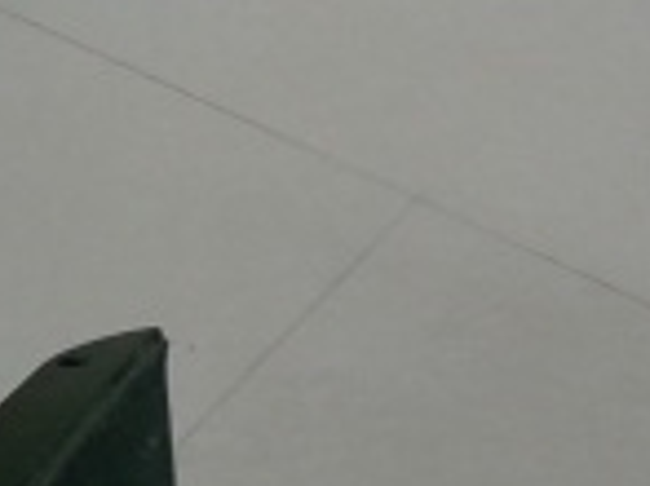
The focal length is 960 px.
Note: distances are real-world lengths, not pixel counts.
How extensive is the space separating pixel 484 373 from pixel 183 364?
0.051m

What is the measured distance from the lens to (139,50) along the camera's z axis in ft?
0.762

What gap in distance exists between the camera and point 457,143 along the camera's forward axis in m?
0.202

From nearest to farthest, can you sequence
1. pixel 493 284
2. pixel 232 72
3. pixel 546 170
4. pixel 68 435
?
pixel 68 435, pixel 493 284, pixel 546 170, pixel 232 72

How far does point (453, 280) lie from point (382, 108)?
5.3 cm

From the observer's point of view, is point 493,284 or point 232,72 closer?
point 493,284

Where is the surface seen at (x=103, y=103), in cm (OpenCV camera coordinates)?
(-4.7, -3.0, 21.9)

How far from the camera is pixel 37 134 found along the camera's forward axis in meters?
0.213

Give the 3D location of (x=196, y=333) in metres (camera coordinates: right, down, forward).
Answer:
(-0.022, 0.016, 0.171)

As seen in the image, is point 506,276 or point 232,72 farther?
point 232,72

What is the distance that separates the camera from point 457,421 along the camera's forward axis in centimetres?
15.3

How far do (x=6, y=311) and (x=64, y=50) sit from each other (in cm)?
8.0

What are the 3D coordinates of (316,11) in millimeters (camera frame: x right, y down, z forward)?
(-1, -56, 241)

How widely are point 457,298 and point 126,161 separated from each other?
7.7 centimetres

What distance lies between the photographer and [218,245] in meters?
0.186

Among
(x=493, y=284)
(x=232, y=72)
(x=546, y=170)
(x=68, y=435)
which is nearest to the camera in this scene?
(x=68, y=435)

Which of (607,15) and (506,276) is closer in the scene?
(506,276)

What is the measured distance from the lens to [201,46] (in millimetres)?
233

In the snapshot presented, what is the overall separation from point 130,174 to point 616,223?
0.098m

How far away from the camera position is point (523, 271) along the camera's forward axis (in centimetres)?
17.5

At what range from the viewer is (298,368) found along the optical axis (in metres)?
0.164

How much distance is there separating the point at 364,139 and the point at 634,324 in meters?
0.071

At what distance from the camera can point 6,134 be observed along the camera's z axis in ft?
0.701
